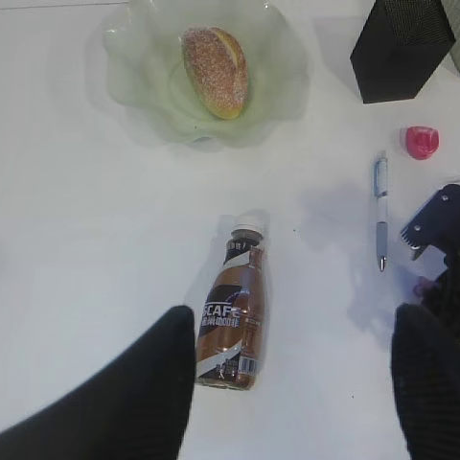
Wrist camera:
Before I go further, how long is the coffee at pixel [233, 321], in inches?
close to 6.6in

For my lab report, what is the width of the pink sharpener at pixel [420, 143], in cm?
3.7cm wide.

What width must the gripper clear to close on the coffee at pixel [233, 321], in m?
0.059m

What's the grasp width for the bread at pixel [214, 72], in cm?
6.5cm wide.

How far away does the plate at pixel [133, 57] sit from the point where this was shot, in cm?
I'd say 52.6cm.

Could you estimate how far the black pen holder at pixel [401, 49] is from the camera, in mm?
I'd estimate 501mm.

